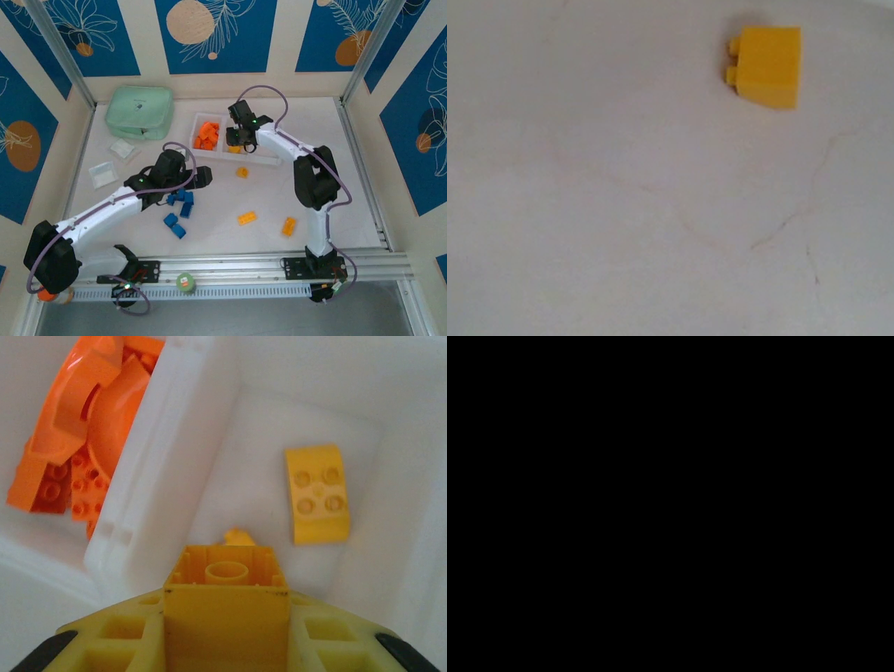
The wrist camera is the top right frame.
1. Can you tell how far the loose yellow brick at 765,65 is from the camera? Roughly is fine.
28 centimetres
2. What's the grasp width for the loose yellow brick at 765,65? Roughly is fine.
4 centimetres
